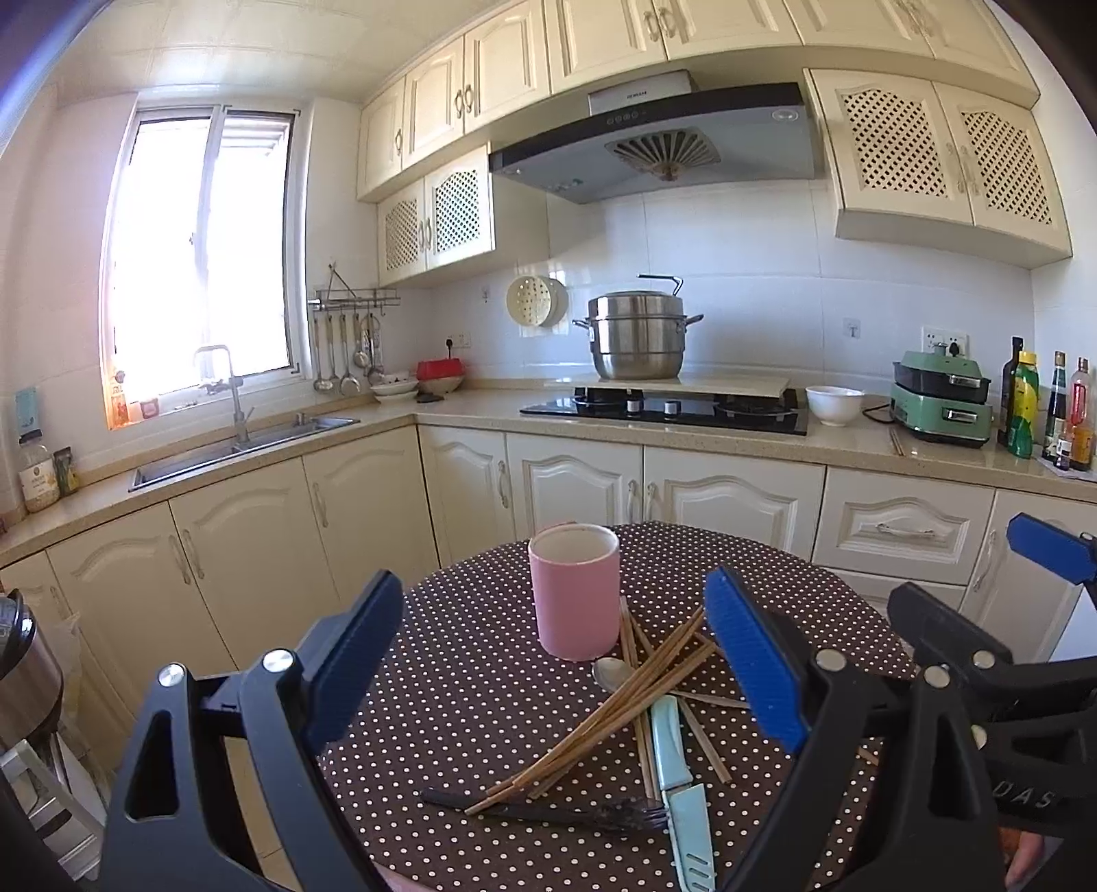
the metal spoon at (x=348, y=385) vs the pink cup at (x=561, y=587) farther: the metal spoon
width of the pink cup at (x=561, y=587): 7.7 cm
the white bowl at (x=836, y=407) camera distance: 79.1 cm
depth of the light blue sheathed knife at (x=683, y=797): 20.3 cm
